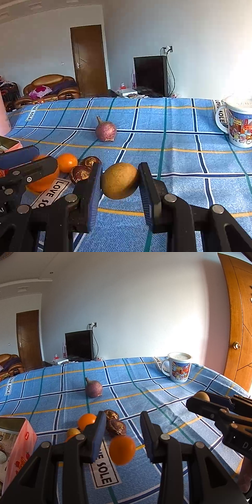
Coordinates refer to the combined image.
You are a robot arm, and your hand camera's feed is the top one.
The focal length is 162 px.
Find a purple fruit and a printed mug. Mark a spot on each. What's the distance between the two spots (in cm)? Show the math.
Purple fruit: at (105, 130), depth ≈ 35.3 cm
Printed mug: at (242, 124), depth ≈ 25.1 cm
Offset in the image plane ≈ 27.6 cm
Depth offset = 35.3 - 25.1 = 10.2 cm
Straight-line distance = √(offset in the image plane² + depth offset²) = √(27.6² + 10.2²) = 29.4 cm
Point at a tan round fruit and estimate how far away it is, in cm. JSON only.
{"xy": [119, 180], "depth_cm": 10.2}
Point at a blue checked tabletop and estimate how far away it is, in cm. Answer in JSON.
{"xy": [208, 162], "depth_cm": 25.1}
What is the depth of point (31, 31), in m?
3.366
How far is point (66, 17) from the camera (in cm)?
354.5
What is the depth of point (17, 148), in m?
0.287
